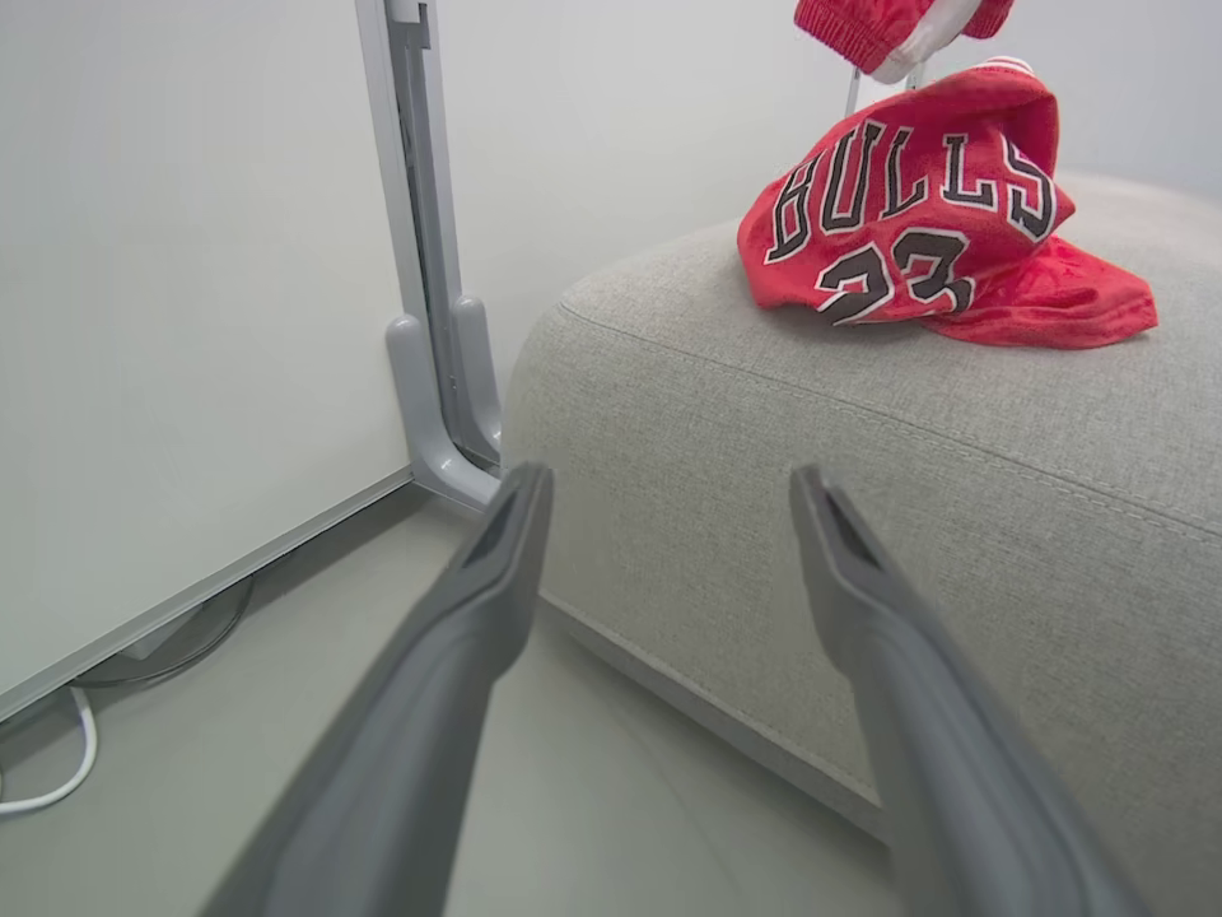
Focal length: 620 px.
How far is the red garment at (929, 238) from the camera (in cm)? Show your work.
Actual size ≈ 13.0 cm
Edges: (878, 104), (969, 340)
Apparent size = √((969 - 878)² + (340 - 104)²) = 253 px
Distance from the camera = focal length × actual size / apparent size = 620 × 13.0 / 253 = 31.9 cm
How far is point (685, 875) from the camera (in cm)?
42.4
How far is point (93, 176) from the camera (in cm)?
37.3
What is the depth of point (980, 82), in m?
0.307
